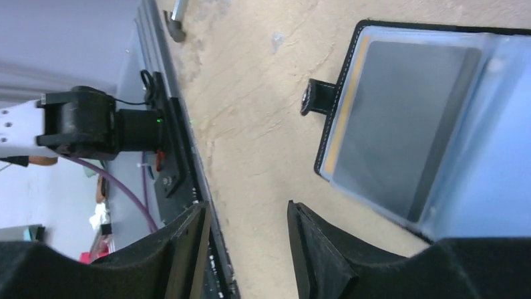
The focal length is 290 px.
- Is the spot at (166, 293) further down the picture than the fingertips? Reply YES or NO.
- YES.
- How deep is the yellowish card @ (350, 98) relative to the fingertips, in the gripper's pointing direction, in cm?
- Estimated 6.0 cm.
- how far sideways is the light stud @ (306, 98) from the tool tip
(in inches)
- Roughly 1.5 in right.
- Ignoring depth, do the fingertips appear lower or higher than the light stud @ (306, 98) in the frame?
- The fingertips are lower in the frame.
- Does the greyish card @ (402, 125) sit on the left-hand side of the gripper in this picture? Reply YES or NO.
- NO
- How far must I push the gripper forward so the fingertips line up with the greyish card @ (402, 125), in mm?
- About 30 mm along the axis.
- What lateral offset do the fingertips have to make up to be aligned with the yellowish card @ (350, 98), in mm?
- Estimate: 61 mm right.
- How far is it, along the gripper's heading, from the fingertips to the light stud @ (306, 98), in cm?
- 7.5 cm or so.
